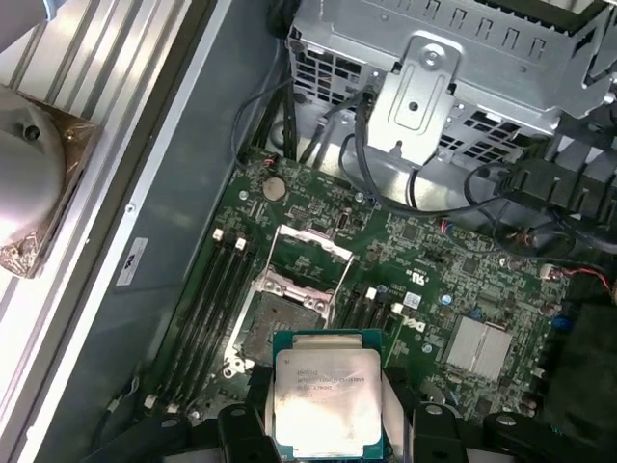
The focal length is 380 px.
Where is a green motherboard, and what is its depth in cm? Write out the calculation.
Position in the image: (422, 284)
Edge pixels: (193, 268), (523, 395)
Span in the image = sqrt((523 - 193)^2 + (395 - 268)^2) = 354 px
Actual span ≈ 30.0 cm
Distance = focal length * actual span / span in the image = 380 * 30.0 / 354 = 32.2 cm
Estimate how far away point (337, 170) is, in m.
0.347
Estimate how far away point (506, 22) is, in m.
0.257
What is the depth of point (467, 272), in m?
0.327
